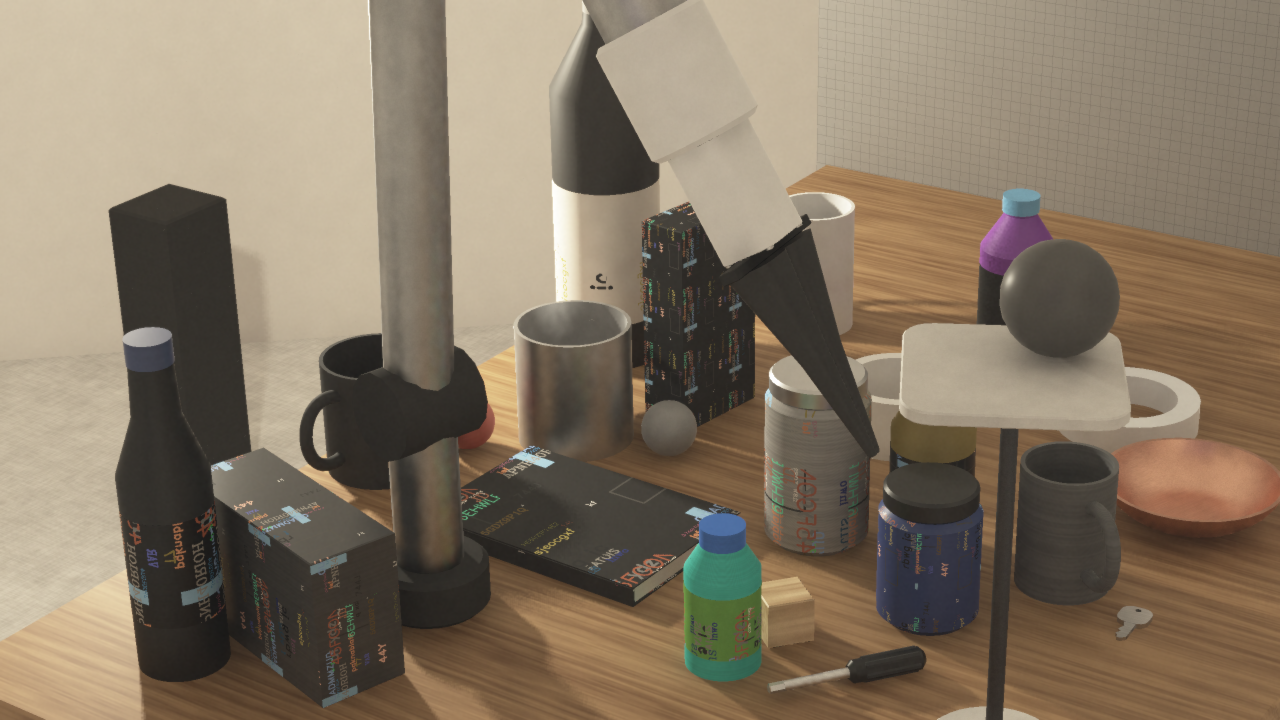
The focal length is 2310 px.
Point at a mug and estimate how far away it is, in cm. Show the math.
Position in the image: (574, 380)
Endpoints: (516, 382), (632, 379)
Size in pixels = sqrt((632 - 516)^2 + (382 - 379)^2) = 116 px
Physical size: about 8.8 cm
Distance from the camera = focal length * physical size / size in pixels = 2310 * 8.8 / 116 = 175.2 cm
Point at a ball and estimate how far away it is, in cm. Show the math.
Position in the image: (669, 428)
Endpoints: (641, 428), (696, 428)
Size in pixels = 696 - 641 = 55 px
Physical size: about 4.2 cm
Distance from the camera = focal length * physical size / size in pixels = 2310 * 4.2 / 55 = 176.4 cm
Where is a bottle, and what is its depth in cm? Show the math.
Position in the image: (168, 523)
Endpoints: (146, 328), (186, 680)
Size in pixels = sqrt((186 - 146)^2 + (680 - 328)^2) = 354 px
Physical size: about 23.6 cm
Distance from the camera = focal length * physical size / size in pixels = 2310 * 23.6 / 354 = 154.0 cm
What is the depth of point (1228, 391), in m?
1.86
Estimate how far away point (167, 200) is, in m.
3.42
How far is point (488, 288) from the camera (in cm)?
415.3
